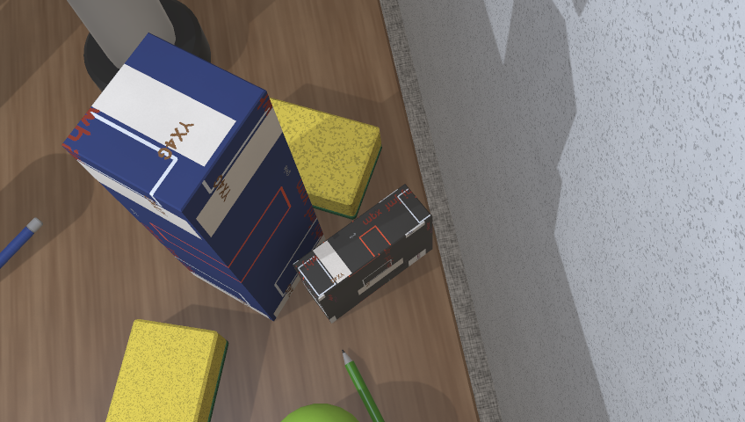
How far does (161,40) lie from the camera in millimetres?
382

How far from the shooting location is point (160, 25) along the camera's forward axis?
0.57 metres

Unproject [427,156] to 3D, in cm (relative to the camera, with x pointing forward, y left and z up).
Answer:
(149.7, -10.7, 10.7)

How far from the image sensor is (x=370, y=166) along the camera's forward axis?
1.873 feet

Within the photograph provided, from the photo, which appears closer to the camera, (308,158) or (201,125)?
(201,125)

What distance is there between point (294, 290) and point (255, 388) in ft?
0.24

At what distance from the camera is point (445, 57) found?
107.9 cm

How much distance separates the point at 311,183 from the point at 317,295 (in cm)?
10.1

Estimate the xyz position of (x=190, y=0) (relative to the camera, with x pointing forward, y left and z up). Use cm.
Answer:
(65.9, 15.6, 18.0)

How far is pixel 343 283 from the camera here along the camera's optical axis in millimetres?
491

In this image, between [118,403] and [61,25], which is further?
[61,25]

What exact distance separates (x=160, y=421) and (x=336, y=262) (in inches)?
6.10

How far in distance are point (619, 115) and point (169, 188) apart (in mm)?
247

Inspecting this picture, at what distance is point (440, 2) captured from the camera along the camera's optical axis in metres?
1.02

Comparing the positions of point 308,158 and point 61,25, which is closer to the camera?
point 308,158

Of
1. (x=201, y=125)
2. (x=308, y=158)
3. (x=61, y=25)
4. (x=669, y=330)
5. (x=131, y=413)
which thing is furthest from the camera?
(x=61, y=25)

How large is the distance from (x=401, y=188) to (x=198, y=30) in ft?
0.74

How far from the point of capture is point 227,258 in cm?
42.1

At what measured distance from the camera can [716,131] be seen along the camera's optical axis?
31.8 centimetres

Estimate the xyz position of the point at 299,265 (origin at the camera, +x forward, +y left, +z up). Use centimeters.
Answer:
(49.3, 4.7, -3.5)

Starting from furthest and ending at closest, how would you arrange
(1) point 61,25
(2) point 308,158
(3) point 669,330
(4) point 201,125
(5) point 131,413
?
(1) point 61,25
(2) point 308,158
(5) point 131,413
(3) point 669,330
(4) point 201,125

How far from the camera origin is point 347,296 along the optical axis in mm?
520

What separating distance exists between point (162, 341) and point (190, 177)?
203 mm
